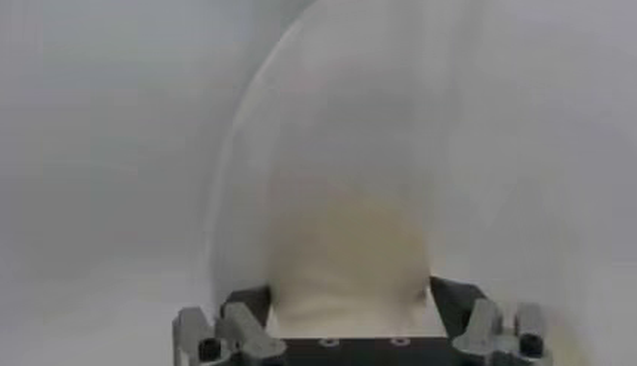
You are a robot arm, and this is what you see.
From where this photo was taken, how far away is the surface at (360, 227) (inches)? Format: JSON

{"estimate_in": 9.7}

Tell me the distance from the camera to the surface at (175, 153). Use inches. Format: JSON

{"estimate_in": 9.3}

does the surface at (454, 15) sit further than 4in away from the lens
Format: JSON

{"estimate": true}

